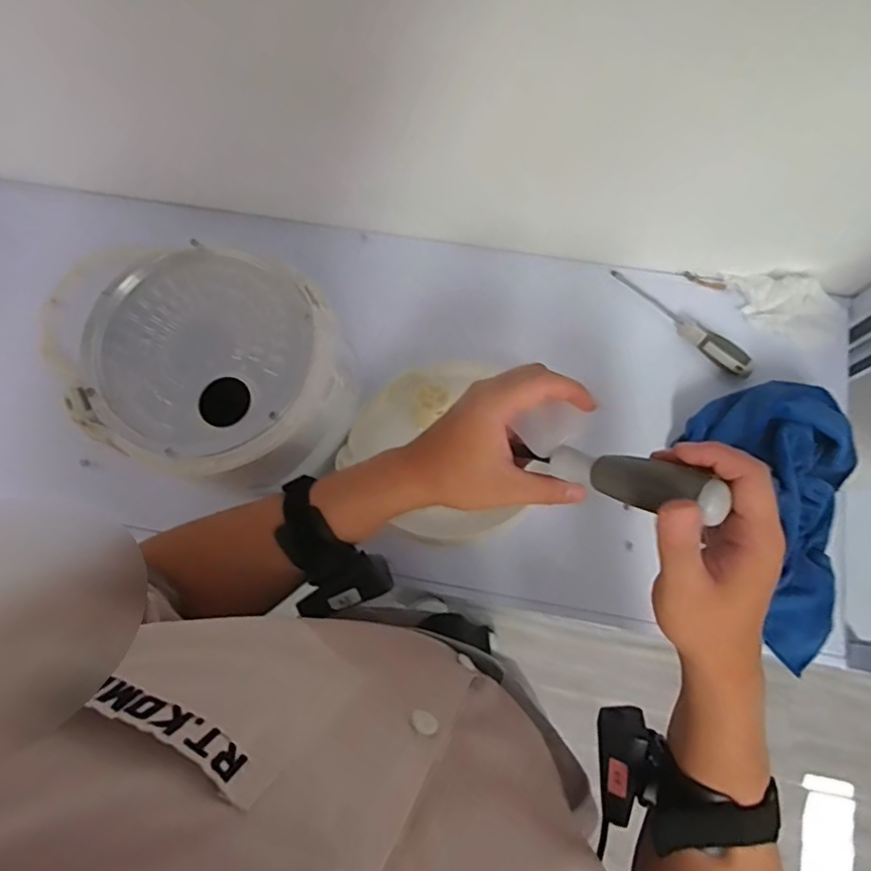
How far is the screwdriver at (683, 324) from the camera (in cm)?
64.0
